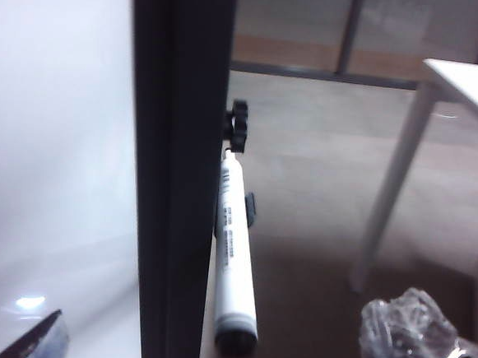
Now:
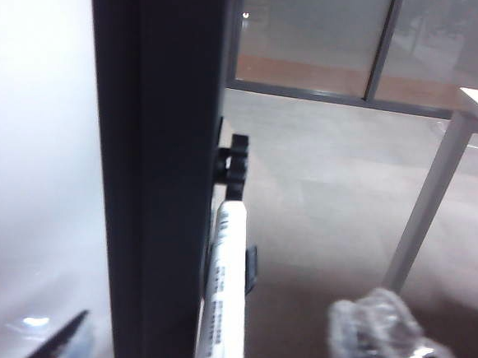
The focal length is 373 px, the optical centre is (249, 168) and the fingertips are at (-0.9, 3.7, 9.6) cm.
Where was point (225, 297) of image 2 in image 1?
[233, 228]
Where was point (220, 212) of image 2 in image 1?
[222, 168]
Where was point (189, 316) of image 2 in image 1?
[203, 250]
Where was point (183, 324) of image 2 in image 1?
[197, 257]
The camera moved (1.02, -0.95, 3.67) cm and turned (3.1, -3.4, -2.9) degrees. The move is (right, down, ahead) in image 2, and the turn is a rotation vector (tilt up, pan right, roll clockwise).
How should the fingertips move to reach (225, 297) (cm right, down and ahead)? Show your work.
In image 1: (233, 228)
Lens distortion: small
Without the rotation = (233, 228) rotated by (-3.1, 3.4, 2.9) degrees = (252, 248)
Disparity in y = 248 - 297 = -49 px
Pixels from centre = 248 - 168 = 80 px
Depth = (focal length * move down - pixels from centre * move ahead) / disparity = (373 * (-0.95) - 80 * 3.67) / (-49) = (-354.35 - 293.6) / (-49) = -647.95 / (-49) = 13.2 cm
Right of the camera = (x - centre x) * depth / focal length = (225 - 249) * 13.2 / 373 = -0.8 cm
Down from the camera = (y - centre y) * depth / focal length = (297 - 168) * 13.2 / 373 = 4.6 cm
From the fingertips = (right, down, depth) - fingertips = (-0.8, 4.6, 13.2) - (-0.9, 3.7, 9.6) = (0.1, 0.9, 3.6) cm
Between the fingers? no
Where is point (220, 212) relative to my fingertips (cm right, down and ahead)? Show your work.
In image 1: (222, 168)
Lens distortion: small
Without the rotation = (222, 168) rotated by (-3.1, 3.4, 2.9) degrees = (244, 187)
Disparity in y = 187 - 212 = -25 px
Pixels from centre = 187 - 168 = 19 px
Depth = (focal length * move down - pixels from centre * move ahead) / disparity = (373 * (-0.95) - 19 * 3.67) / (-25) = (-354.35 - 69.73) / (-25) = -424.08 / (-25) = 17.0 cm
Right of the camera = (x - centre x) * depth / focal length = (220 - 249) * 17.0 / 373 = -1.3 cm
Down from the camera = (y - centre y) * depth / focal length = (212 - 168) * 17.0 / 373 = 2.0 cm
From the fingertips = (right, down, depth) - fingertips = (-1.3, 2.0, 17.0) - (-0.9, 3.7, 9.6) = (-0.4, -1.7, 7.4) cm
Between the fingers? no
